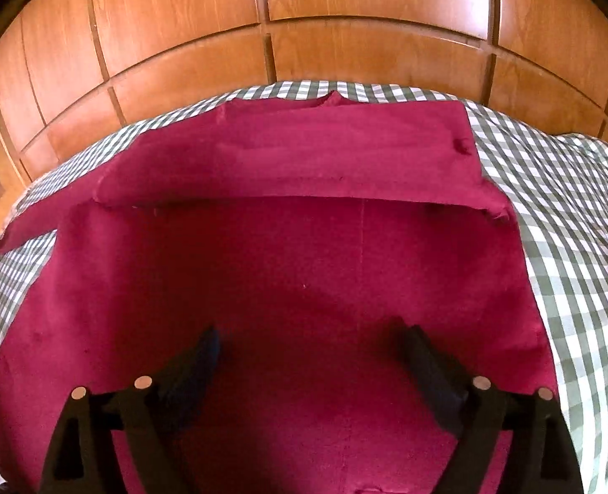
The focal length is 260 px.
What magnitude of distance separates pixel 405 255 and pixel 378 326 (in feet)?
0.137

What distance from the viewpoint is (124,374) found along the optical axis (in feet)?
0.331

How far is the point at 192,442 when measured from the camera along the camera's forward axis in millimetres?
79

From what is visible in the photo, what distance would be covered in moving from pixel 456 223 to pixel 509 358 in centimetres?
8.5

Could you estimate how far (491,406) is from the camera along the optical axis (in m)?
0.046

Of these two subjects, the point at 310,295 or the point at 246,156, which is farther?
the point at 246,156

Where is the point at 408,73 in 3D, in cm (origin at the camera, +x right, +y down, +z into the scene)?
(17.8, -30.9, 36.0)

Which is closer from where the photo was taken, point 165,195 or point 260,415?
point 260,415

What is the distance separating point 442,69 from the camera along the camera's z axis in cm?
33.4

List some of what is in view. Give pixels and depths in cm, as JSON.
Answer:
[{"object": "crimson garment", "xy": [295, 277], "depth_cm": 12.8}]

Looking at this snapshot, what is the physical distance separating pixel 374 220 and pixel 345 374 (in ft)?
0.288

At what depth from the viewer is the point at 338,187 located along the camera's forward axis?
0.161 m

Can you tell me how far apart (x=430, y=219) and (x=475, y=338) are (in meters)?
0.075

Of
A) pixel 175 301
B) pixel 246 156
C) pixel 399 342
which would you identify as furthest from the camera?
pixel 246 156

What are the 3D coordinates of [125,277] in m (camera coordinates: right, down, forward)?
(-0.117, 0.018, 0.142)

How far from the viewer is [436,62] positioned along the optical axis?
12.95 inches

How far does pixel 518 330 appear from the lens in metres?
0.087

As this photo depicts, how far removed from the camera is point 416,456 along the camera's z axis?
0.067 metres
